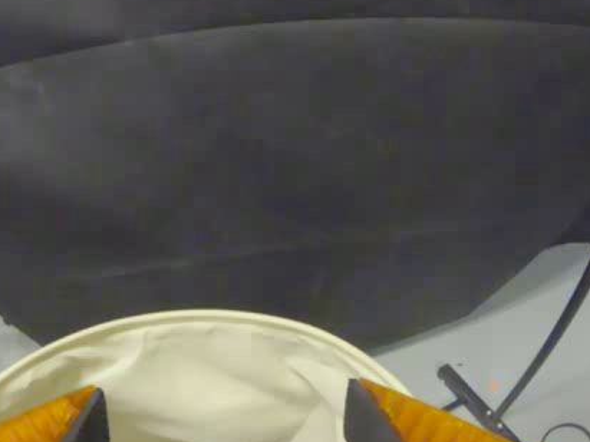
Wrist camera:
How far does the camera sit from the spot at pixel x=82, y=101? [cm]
50 cm.

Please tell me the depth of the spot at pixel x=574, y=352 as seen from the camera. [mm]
1216 mm.

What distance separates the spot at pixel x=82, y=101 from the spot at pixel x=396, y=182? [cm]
47 cm.

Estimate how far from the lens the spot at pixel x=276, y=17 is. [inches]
19 in.

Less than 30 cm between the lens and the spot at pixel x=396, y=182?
Nope.

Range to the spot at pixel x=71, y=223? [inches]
24 in.

